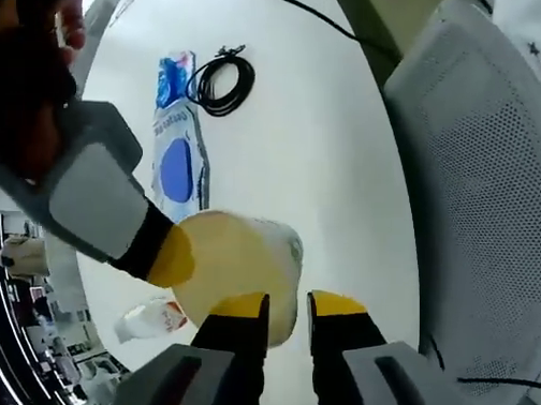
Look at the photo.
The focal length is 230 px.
Quick one: depth of point (344, 268)? Reply in plain English. Looks like 0.253 m.
For this image, determine the depth of point (418, 320). Reply in plain English. I'd say 0.208 m.
What depth would a depth sensor at the camera report for point (172, 47)? Reply in plain English. Depth: 0.413 m.
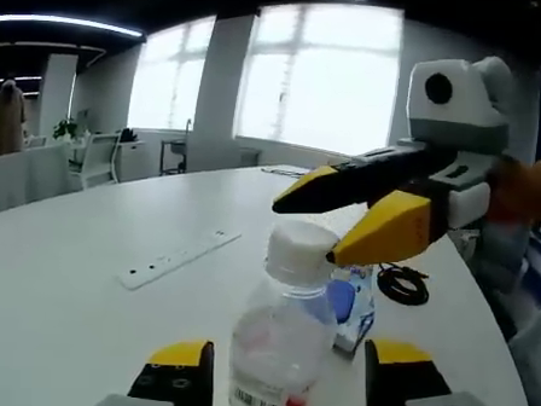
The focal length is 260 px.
Quick one: depth of point (278, 104)? Reply in plain English. Looks like 2.722 m.
For this image, determine the depth of the white power strip at pixel (179, 260). Reply in plain English. I'd say 0.406 m.
What depth would a depth sensor at the camera report for point (301, 71)? Reply in plain English. Depth: 2.533 m.
